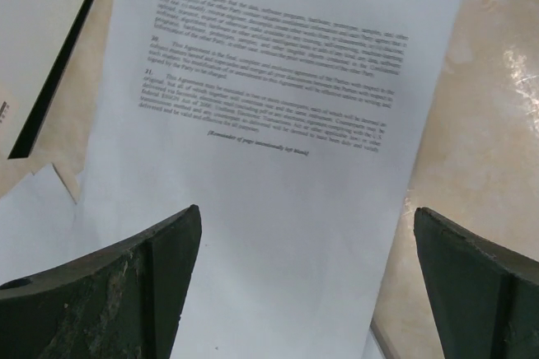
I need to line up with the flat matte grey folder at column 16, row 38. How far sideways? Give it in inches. Left by 10.6 inches
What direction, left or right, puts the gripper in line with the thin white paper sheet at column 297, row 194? Left
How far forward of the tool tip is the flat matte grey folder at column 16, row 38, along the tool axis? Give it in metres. 0.214 metres
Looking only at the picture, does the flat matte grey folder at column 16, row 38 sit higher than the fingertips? Yes
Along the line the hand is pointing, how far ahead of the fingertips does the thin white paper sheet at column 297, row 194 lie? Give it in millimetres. 75 millimetres
